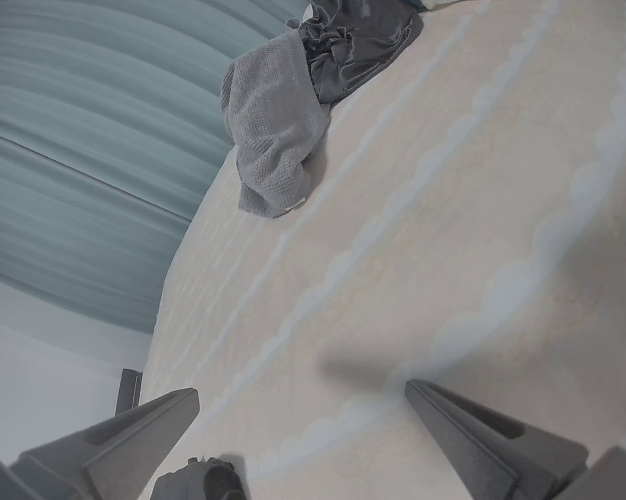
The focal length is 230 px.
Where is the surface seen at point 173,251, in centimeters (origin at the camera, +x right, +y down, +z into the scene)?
(-104.2, -1.0, 152.4)

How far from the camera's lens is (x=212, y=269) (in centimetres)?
37.8

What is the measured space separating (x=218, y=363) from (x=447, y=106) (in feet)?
1.017

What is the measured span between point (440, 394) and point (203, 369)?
28.5cm

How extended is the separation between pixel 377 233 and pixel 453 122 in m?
0.085

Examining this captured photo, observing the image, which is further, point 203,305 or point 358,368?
point 203,305

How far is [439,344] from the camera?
8.1cm

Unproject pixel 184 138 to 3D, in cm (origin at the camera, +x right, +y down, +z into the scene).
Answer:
(-72.2, -66.4, 113.2)

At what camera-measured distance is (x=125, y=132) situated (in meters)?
0.988

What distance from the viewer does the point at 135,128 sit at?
999 mm

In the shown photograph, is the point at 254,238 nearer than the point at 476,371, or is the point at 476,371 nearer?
the point at 476,371

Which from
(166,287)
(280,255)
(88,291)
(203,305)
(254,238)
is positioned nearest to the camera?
(280,255)

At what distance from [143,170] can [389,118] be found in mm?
1516

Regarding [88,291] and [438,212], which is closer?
[438,212]

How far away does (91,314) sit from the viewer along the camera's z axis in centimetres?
160.9

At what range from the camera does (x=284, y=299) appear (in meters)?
0.176

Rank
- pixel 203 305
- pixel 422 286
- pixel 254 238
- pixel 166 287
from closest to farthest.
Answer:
1. pixel 422 286
2. pixel 254 238
3. pixel 203 305
4. pixel 166 287

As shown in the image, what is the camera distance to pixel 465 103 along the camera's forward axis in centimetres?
11.5

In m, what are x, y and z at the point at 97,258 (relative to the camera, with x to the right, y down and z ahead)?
(-1.693, 0.011, 1.336)

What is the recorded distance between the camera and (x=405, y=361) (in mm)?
88

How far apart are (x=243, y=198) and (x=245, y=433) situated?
0.806 ft

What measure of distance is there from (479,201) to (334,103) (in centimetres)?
24.4

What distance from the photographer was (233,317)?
0.235m
